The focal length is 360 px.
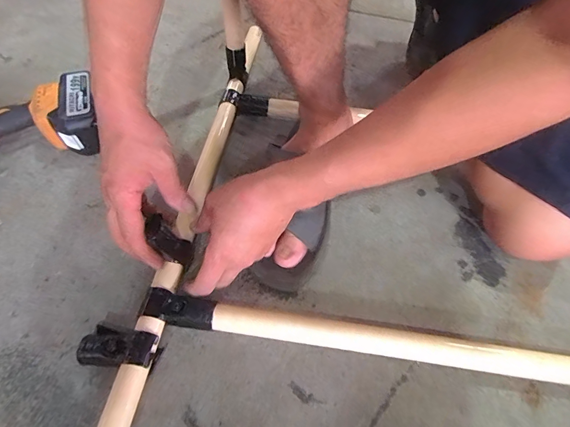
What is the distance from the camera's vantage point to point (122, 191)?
34.5 cm

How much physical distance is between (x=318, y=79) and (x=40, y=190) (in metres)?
0.417

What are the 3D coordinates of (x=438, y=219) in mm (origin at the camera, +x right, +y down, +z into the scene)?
(212, 9, 492)

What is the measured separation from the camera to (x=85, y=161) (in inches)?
21.05

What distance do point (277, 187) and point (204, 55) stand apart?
475mm

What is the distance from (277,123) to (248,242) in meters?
0.282

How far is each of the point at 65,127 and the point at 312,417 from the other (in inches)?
18.73

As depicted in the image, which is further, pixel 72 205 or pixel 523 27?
pixel 72 205

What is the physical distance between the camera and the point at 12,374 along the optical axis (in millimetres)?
374

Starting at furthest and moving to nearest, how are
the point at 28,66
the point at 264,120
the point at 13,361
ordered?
1. the point at 28,66
2. the point at 264,120
3. the point at 13,361

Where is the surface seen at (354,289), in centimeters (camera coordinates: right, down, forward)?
(8.5, 9.2, 43.5)

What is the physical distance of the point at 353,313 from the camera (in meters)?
0.417

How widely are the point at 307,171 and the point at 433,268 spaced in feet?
0.769

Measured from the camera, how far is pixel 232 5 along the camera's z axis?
51.9 cm

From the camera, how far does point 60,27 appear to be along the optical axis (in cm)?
73.1

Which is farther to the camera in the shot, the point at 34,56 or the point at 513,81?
the point at 34,56

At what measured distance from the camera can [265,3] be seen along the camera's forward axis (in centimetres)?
28.2

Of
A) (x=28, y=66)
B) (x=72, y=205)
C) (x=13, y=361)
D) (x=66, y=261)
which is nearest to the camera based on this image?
(x=13, y=361)

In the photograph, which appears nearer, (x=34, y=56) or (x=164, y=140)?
(x=164, y=140)

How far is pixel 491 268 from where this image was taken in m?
0.451

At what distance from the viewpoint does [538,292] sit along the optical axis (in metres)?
0.431

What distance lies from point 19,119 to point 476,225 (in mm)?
672

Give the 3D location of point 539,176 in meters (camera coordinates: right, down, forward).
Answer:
(0.266, -0.038, 0.373)
